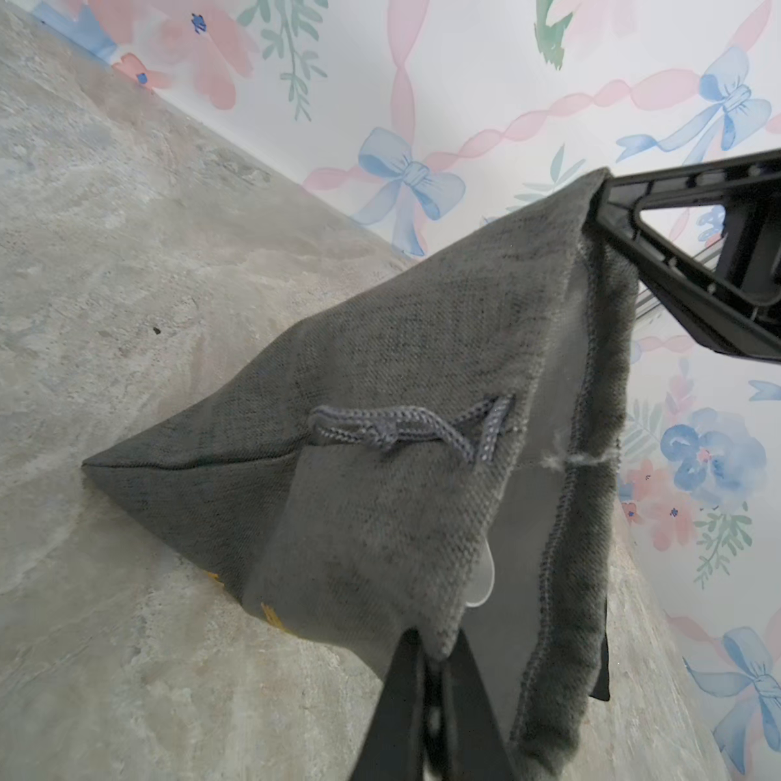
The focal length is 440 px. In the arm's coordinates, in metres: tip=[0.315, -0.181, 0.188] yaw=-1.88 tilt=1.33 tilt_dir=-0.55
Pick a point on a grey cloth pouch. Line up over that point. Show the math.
Grey cloth pouch: pixel (488, 405)
Spot straight below the gripper: (153, 743)
Error right in the image ≈ -0.010 m, after correcting for the viewing angle (in raw pixels, the point is right of the landing spot)
Error up in the image ≈ 0.040 m
Image right, in the arm's axes = (cos(yaw), sin(yaw)) = (cos(-1.88), sin(-1.88)) = (-0.304, -0.953)
Image up, in the arm's axes = (-sin(yaw), cos(yaw)) = (0.953, -0.304)
Move = error right × image right + error up × image up = -0.010 × (-0.304, -0.953) + 0.040 × (0.953, -0.304) = (0.041, -0.003) m
Goal = tip + move = (0.315, -0.181) + (0.041, -0.003) = (0.356, -0.184) m
Length of the move = √(0.041² + (-0.003)²) = 0.041 m
Lined up before the move (within 0.02 m)? 0.041 ≥ 0.02, so no
